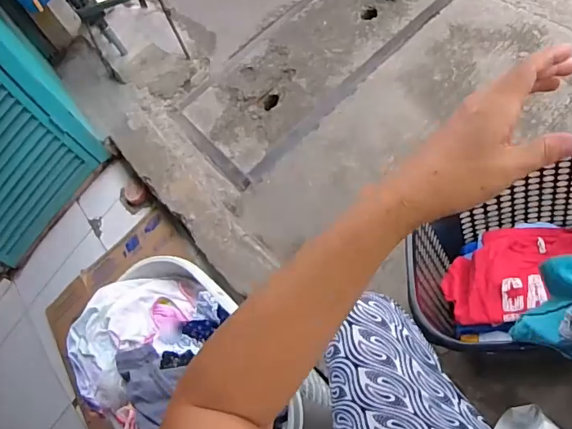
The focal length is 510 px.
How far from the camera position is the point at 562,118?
3.804ft

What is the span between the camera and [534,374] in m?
0.904

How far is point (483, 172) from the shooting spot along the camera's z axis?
10.92 inches

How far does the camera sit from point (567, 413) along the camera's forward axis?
2.675 ft

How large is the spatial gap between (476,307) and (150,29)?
1.707 m

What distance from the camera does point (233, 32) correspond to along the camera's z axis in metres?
1.790

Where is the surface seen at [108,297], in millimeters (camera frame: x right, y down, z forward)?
(-319, 151, 848)

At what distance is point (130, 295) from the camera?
0.857 metres

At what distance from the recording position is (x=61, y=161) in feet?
5.017

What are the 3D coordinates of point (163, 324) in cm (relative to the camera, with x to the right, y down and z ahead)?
(-21.5, 19.0, 83.6)

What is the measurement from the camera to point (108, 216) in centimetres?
155.0

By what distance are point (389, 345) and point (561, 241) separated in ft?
1.729

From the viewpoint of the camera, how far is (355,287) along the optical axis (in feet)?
1.020

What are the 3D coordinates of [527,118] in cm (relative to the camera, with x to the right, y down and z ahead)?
(62.5, -24.6, 118.7)
